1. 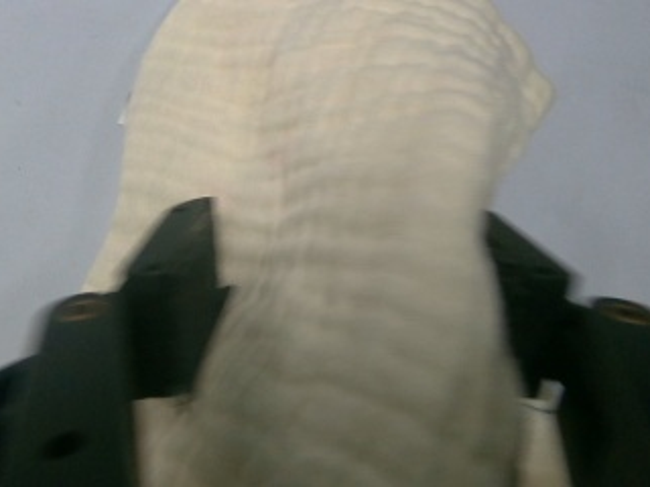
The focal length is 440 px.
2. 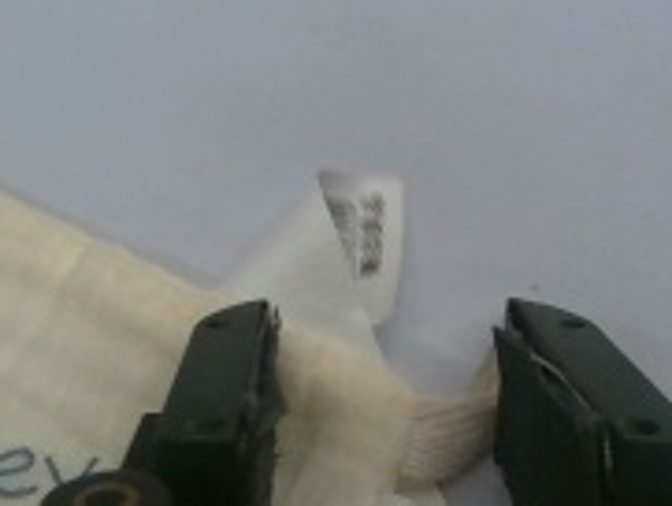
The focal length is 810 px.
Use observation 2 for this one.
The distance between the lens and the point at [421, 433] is 0.088 m.
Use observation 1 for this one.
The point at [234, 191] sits 0.134 m from the camera.
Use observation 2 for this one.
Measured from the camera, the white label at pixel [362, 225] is 0.130 m away.
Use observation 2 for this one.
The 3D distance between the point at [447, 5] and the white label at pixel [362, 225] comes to 0.049 m.
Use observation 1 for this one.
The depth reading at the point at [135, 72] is 0.149 m.
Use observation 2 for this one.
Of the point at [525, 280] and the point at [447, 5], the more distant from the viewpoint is the point at [447, 5].
